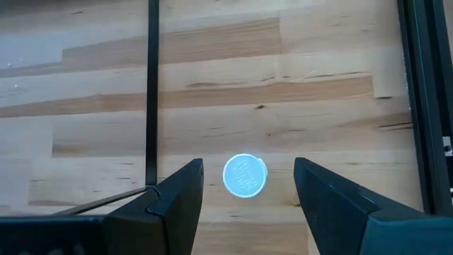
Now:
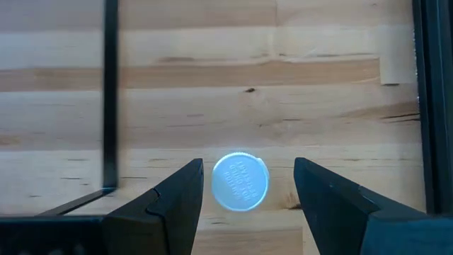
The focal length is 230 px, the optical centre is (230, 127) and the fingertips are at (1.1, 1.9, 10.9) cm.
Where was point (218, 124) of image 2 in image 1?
[234, 135]
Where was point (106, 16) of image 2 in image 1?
[148, 54]
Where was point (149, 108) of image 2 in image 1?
[181, 123]
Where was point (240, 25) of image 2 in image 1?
[251, 55]
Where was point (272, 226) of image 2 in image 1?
[280, 220]
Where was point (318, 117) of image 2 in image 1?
[319, 128]
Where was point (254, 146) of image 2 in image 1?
[264, 152]
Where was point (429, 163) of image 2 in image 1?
[422, 165]
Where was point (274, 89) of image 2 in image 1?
[280, 105]
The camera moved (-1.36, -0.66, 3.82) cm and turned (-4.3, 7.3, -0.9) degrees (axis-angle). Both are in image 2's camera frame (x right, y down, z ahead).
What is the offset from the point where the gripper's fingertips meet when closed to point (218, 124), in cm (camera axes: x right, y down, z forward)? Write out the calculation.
Same point in image 1: (234, 135)
Lens distortion: small, but the parallax is too slight for a reliable depth
Depth ≈ 16.8 cm
Right of the camera = (x − centre x) × depth / focal length = (218 − 230) × 16.8 / 230 = -0.9 cm
Down from the camera = (y − centre y) × depth / focal length = (124 − 127) × 16.8 / 230 = -0.2 cm
Offset = (right, down, depth) − fingertips = (-0.9, -0.2, 16.8) − (1.1, 1.9, 10.9) = (-2.0, -2.1, 5.9) cm
Between the fingers? no
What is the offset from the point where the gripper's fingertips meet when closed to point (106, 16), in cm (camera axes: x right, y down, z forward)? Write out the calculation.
Same point in image 1: (148, 54)
Lens distortion: small, but the parallax is too slight for a reliable depth
Depth ≈ 17.2 cm
Right of the camera ≈ -9.4 cm
Down from the camera ≈ -8.4 cm
Offset = (right, down, depth) − fingertips = (-9.4, -8.4, 17.2) − (1.1, 1.9, 10.9) = (-10.5, -10.3, 6.3) cm
Between the fingers? no
